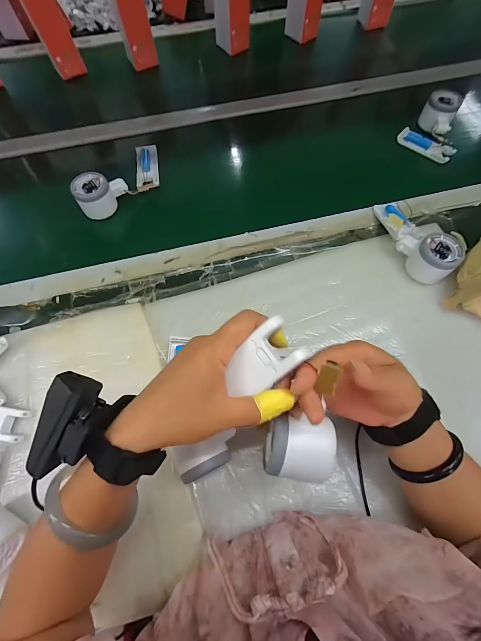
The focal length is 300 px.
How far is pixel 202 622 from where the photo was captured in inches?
8.98

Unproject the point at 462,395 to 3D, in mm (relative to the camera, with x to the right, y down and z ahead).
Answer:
(293, 99, 400)

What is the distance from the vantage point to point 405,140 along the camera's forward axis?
58.8 cm

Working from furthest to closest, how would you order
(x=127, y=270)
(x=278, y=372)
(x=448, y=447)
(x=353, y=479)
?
(x=127, y=270) → (x=353, y=479) → (x=448, y=447) → (x=278, y=372)

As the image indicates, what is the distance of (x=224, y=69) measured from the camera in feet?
2.467

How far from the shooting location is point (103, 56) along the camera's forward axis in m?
0.876

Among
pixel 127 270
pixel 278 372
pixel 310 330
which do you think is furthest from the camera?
pixel 127 270

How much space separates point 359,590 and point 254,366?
0.196 metres

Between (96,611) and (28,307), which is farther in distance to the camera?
(28,307)

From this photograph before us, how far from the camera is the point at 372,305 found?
44.6 cm

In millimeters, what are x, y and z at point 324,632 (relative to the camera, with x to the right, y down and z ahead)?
(56, 206, 200)

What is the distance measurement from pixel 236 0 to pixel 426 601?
3.239 feet

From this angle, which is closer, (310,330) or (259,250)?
(310,330)

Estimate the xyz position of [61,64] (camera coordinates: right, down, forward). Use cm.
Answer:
(-39.3, -56.1, 66.4)

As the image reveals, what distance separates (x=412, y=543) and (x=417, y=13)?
1423mm

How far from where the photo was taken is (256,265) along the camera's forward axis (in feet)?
1.580

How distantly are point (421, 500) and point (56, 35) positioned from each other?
1.009 meters

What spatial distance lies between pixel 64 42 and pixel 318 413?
0.886m

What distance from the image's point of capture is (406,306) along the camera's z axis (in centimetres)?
44.2

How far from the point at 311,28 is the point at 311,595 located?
3.403 feet

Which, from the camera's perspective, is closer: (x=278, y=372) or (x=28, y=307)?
(x=278, y=372)

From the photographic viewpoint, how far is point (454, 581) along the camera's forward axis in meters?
0.214

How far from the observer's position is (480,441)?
38.7 centimetres
